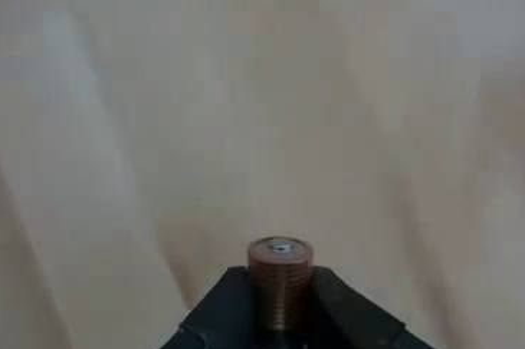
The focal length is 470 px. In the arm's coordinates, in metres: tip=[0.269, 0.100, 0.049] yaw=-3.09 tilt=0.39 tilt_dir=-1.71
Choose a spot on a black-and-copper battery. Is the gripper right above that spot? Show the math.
Black-and-copper battery: pixel (279, 256)
Spot straight below the gripper: (276, 282)
Gap right in the picture ≈ -0.002 m
Gap up in the picture ≈ 0.007 m
Picture right, in the arm's axes = (cos(yaw), sin(yaw)) = (cos(-3.09), sin(-3.09)) = (-0.999, -0.052)
Picture up, in the arm's axes = (-sin(yaw), cos(yaw)) = (0.052, -0.999)
Move = gap right × picture right + gap up × picture up = -0.002 × (-0.999, -0.052) + 0.007 × (0.052, -0.999) = (0.002, -0.007) m
Goal = tip + move = (0.269, 0.100) + (0.002, -0.007) = (0.271, 0.093) m
Length of the move = √(0.002² + (-0.007)²) = 0.007 m
Lined up (within 0.02 m)? 0.007 < 0.02, so yes
